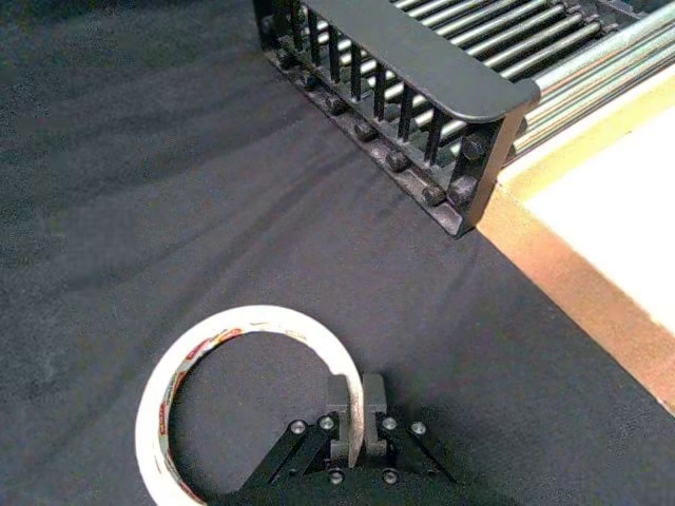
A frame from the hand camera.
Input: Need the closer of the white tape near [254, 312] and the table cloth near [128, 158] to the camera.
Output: The white tape.
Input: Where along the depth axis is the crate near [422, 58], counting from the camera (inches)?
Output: 6.6 inches.
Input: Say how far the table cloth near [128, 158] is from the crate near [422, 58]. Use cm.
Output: 20.2 centimeters.
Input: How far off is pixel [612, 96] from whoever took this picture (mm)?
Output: 215 millimeters.
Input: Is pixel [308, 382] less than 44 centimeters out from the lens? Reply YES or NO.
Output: YES.
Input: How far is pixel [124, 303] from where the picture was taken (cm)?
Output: 21.5 centimeters.
